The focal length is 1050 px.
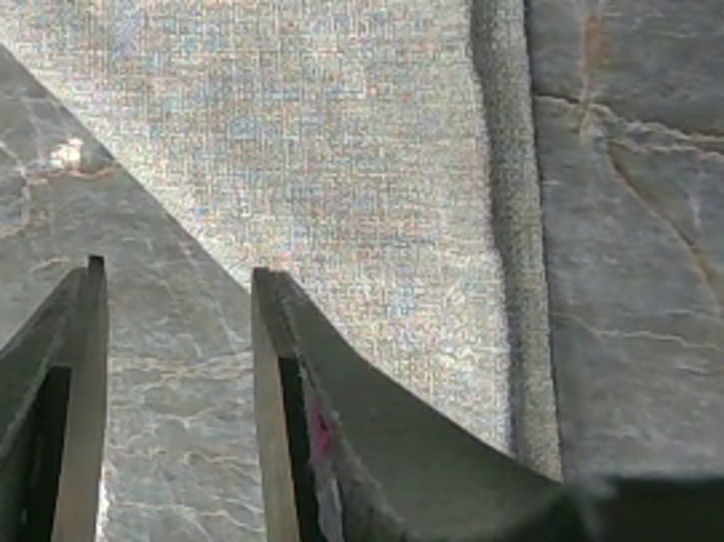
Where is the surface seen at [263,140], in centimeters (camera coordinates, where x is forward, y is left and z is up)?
(19.7, 1.9, 2.5)

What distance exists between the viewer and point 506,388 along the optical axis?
0.201 meters

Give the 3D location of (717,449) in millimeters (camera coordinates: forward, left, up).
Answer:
(191, -58, -29)

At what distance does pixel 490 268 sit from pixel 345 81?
0.137 feet

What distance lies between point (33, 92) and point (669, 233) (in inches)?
5.05

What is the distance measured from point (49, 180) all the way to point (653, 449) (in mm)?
131

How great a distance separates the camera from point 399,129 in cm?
18.6

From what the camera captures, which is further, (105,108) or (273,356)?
(105,108)

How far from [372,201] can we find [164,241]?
5.0 centimetres

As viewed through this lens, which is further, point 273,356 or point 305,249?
point 305,249

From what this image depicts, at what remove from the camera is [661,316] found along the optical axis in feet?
0.604

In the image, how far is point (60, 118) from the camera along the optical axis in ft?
0.706

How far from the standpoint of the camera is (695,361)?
18.5 cm

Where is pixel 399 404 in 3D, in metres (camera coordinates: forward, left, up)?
(0.098, -0.003, -0.012)

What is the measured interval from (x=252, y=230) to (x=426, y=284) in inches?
1.39

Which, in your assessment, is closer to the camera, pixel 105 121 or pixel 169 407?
pixel 105 121

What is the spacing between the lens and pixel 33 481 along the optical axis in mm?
83

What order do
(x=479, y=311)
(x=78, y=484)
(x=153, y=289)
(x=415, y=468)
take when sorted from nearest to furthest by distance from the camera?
(x=415, y=468)
(x=78, y=484)
(x=479, y=311)
(x=153, y=289)

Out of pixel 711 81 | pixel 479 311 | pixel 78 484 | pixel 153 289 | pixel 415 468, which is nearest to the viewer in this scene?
pixel 415 468

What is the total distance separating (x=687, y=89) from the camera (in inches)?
6.54

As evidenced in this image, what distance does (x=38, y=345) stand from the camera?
10.8 centimetres

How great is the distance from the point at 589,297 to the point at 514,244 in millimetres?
15

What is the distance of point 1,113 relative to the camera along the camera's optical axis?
220mm
